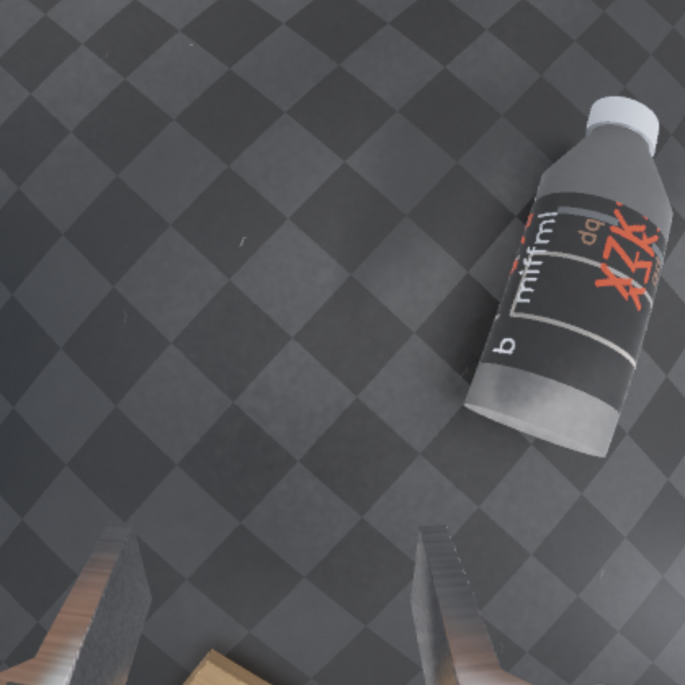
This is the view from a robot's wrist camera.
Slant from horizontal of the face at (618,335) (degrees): 14°
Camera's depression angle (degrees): 84°
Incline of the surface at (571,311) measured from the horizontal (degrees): 26°
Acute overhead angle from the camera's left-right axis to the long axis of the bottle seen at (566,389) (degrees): 68°
